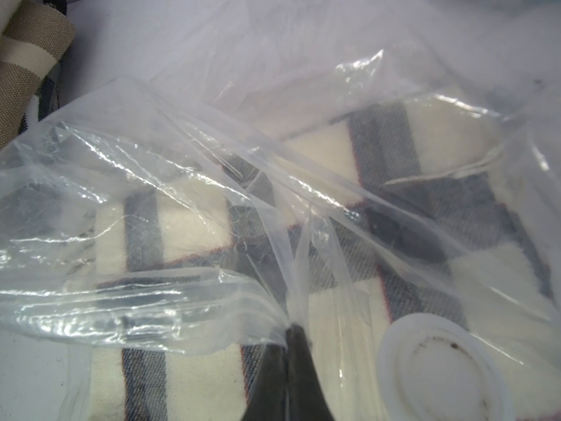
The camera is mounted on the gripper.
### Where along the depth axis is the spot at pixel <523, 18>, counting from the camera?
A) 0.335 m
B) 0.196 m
B)

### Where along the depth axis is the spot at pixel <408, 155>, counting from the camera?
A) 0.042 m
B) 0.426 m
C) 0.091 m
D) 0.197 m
D)

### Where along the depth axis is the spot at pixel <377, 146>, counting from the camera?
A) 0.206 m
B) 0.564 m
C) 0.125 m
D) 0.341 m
A)

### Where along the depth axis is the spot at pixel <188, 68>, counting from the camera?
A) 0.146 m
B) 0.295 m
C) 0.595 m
B)

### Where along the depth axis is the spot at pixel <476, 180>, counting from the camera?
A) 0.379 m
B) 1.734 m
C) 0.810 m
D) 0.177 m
D)

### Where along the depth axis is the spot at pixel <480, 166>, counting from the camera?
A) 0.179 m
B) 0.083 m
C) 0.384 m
A)

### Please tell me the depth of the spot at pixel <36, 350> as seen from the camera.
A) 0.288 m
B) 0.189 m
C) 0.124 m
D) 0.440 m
A)

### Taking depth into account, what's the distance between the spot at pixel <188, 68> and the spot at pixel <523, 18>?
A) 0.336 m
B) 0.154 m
A)

